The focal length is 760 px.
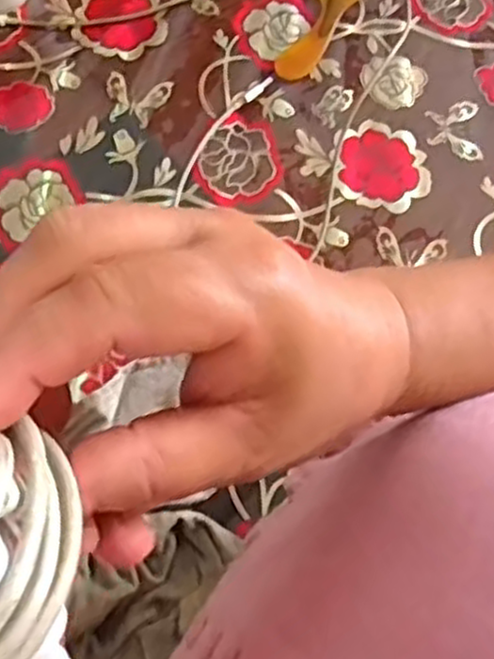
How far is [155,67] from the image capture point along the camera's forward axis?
0.61m

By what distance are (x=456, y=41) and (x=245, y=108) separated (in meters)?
0.19

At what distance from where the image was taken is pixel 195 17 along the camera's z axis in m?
0.62

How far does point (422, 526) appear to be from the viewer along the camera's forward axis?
220 millimetres

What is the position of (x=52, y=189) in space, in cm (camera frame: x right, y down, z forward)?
(-15.1, -11.0, 59.0)

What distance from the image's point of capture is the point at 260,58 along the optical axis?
61.2cm

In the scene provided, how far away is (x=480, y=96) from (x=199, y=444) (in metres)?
0.50

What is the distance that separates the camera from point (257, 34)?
2.019 ft

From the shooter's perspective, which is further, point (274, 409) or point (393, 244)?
point (393, 244)

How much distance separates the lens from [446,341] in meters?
0.24

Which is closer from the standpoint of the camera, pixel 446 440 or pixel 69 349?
pixel 69 349

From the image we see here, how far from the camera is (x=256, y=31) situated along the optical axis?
2.025 ft

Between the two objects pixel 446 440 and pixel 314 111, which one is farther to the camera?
pixel 314 111

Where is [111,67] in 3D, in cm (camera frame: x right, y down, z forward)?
(-11.4, -21.9, 61.1)

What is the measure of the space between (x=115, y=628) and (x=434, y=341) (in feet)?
1.17

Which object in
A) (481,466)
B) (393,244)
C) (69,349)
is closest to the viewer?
(69,349)

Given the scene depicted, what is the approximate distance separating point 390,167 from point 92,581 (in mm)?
356

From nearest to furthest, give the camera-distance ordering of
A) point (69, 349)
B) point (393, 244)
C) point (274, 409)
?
point (69, 349) → point (274, 409) → point (393, 244)

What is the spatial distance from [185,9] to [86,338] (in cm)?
53.8

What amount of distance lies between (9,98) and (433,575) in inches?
20.74

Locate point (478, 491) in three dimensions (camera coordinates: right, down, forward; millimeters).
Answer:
(63, 43, 214)

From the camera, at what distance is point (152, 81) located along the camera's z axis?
609 millimetres

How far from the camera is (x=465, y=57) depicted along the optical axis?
604 mm
